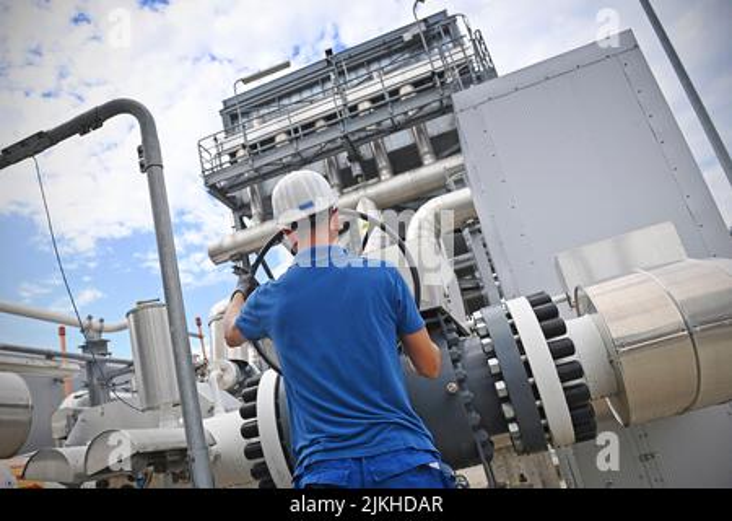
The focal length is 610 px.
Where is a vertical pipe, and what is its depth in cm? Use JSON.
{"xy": [179, 328], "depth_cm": 298.9}
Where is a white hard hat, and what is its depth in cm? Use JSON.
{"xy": [301, 197], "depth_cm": 252.0}
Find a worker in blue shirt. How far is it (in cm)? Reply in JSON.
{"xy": [340, 350], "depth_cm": 225.7}
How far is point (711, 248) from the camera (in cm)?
346.0
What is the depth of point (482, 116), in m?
4.116
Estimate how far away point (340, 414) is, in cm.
221.7
